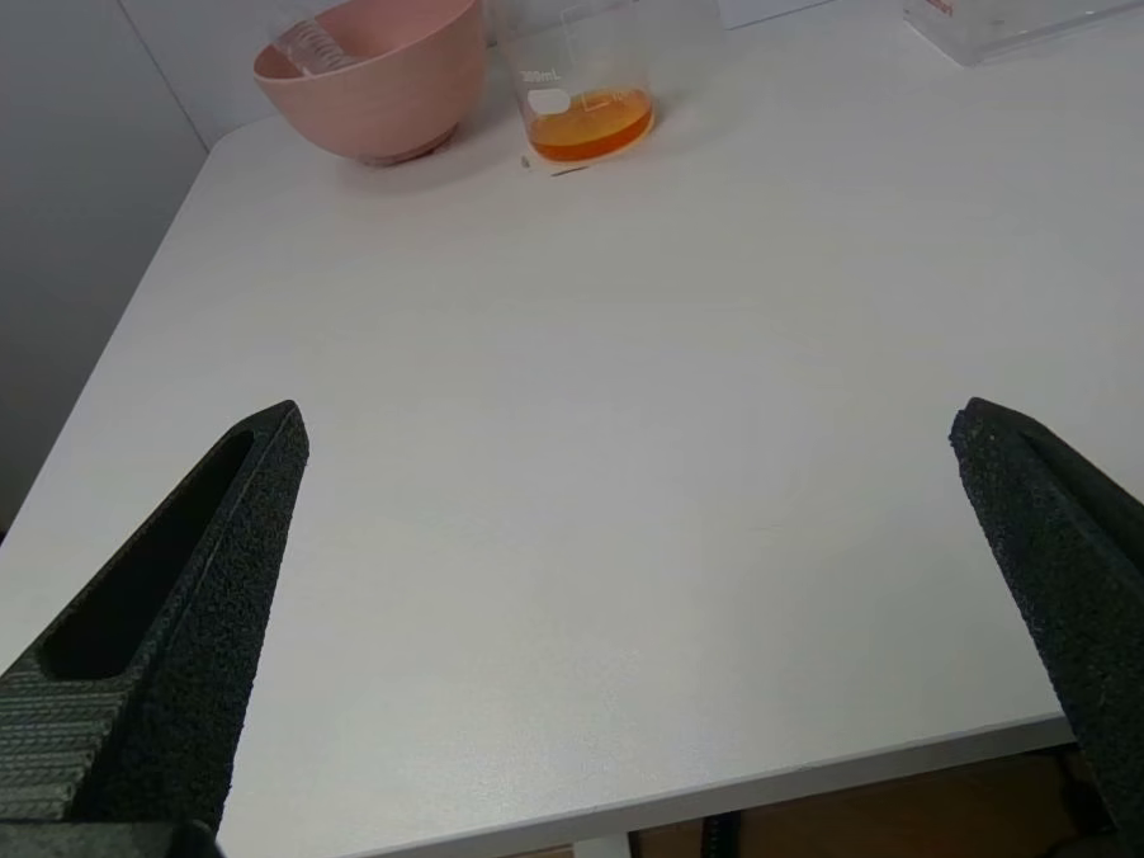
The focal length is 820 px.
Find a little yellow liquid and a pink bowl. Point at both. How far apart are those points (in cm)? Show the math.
Little yellow liquid: at (575, 135), depth ≈ 44.7 cm
Pink bowl: at (378, 109), depth ≈ 47.2 cm
Gap across the image ≈ 11.6 cm
Depth gap = 47.2 - 44.7 = 2.5 cm
Straight-line distance = √(gap across the image² + depth gap²) = √(11.6² + 2.5²) = 11.9 cm
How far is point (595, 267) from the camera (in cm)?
38.2
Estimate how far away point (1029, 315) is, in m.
0.291
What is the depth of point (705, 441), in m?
0.291
